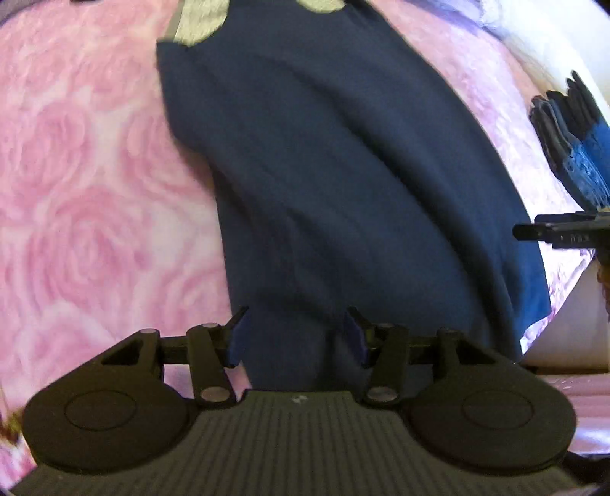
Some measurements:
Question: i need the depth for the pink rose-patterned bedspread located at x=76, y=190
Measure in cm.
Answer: Around 21.2 centimetres.

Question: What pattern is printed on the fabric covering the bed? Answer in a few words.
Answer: large pink roses

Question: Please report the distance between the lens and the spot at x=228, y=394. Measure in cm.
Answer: Around 6.1 centimetres.

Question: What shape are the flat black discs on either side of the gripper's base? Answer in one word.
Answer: Round

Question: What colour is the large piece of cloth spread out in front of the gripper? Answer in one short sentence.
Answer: The cloth is dark navy blue.

